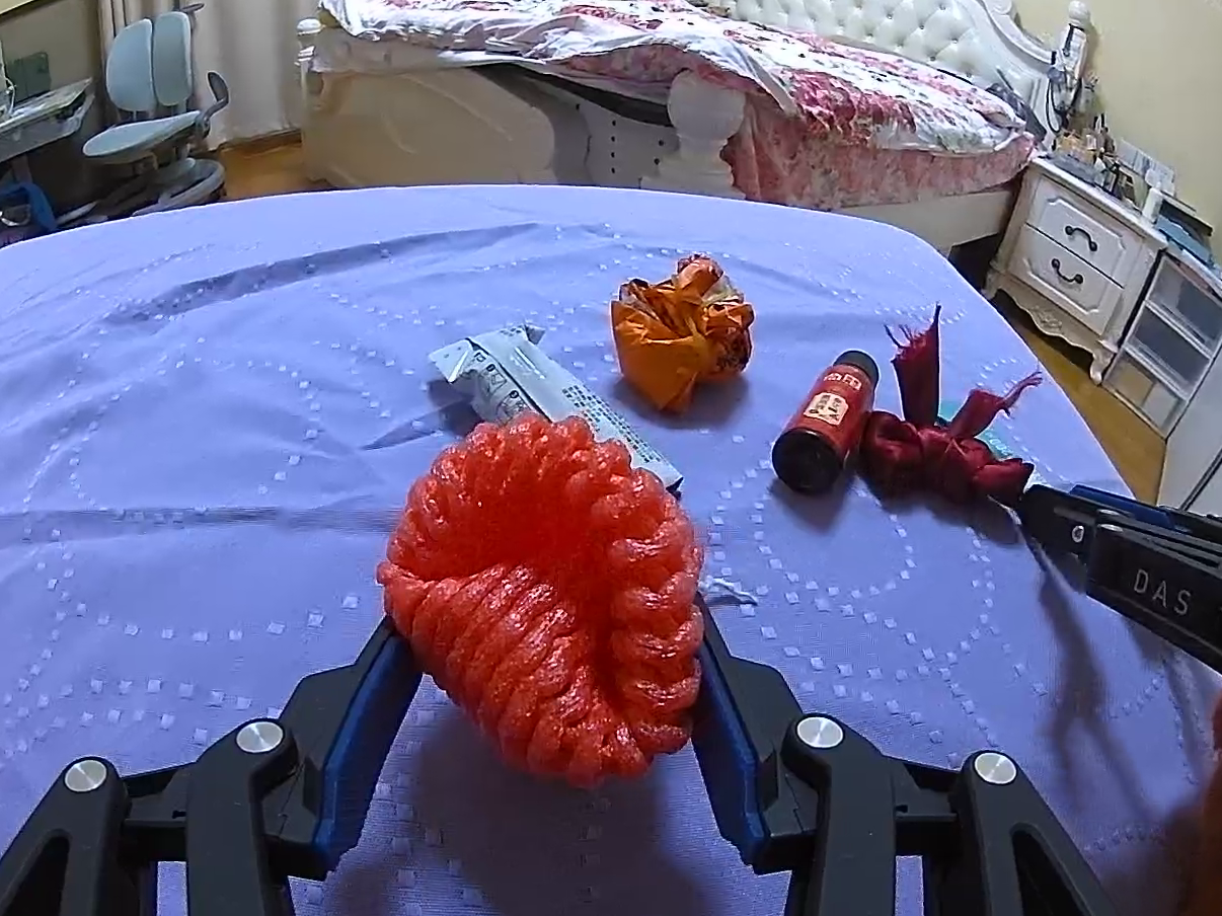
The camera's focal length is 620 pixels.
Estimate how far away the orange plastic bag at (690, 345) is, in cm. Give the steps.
Physical span ≈ 4.0 cm
Edge pixels: (650, 285), (713, 380)
Span in pixels = √((713 − 650)² + (380 − 285)²) = 114 px
Depth = focal length × physical span ÷ span in pixels = 620 × 4.0 ÷ 114 = 21.8 cm
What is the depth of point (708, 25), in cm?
133.4
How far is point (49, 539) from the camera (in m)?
0.154
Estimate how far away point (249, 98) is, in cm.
215.0
